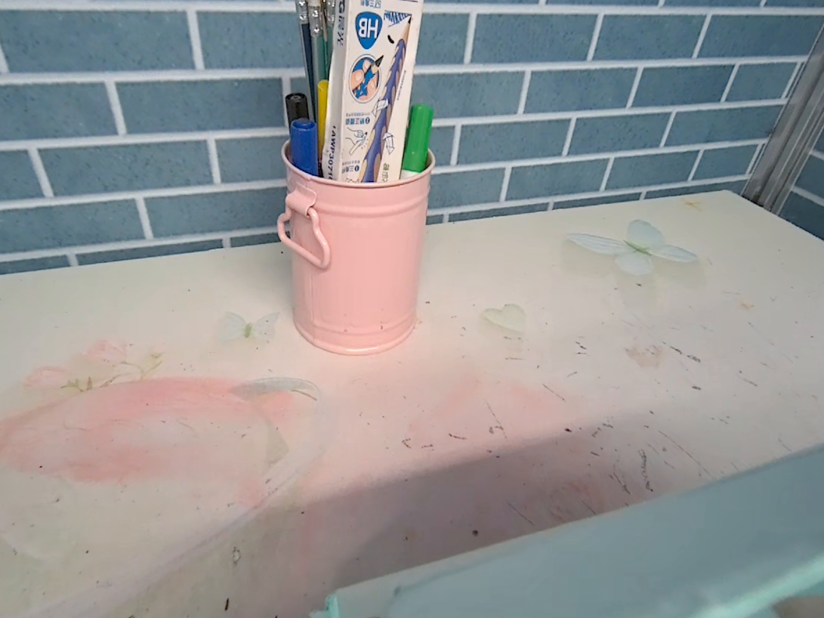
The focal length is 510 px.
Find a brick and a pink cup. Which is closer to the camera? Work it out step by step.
Brick: at (16, 110), depth ≈ 37.0 cm
Pink cup: at (354, 239), depth ≈ 31.0 cm
Compare the depths: 31.0 < 37.0
Closer: pink cup
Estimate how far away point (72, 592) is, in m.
0.233
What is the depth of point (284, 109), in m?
0.425
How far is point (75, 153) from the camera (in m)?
0.397
